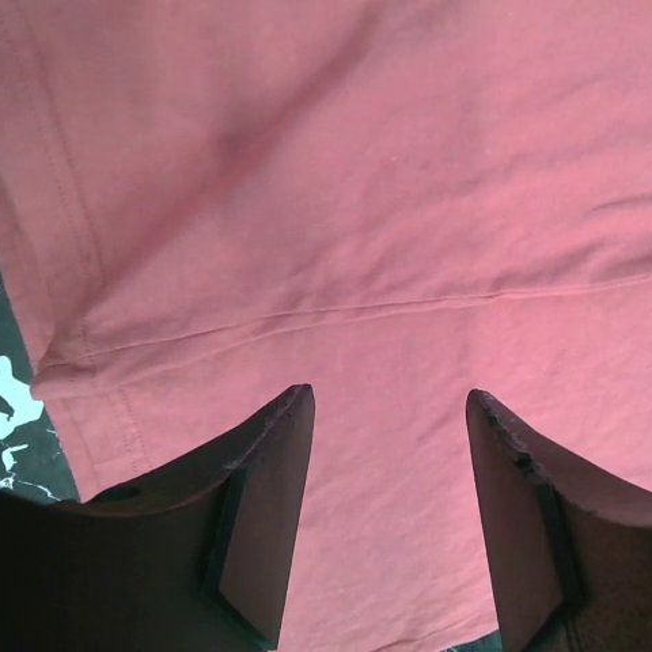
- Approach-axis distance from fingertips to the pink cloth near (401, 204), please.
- Roughly 11.2 centimetres.
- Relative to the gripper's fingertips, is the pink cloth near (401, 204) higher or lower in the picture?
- Higher.
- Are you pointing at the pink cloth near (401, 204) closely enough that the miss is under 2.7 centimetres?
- Yes.
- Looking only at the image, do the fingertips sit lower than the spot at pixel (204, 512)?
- No.
